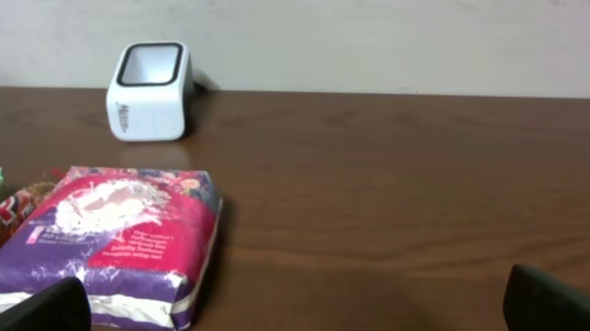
What is the distance between the camera and the white barcode scanner, in mm? Digits only. 465
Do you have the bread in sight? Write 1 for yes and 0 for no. 0
Can you see a purple-pink pack? Write 1 for yes and 0 for no. 1
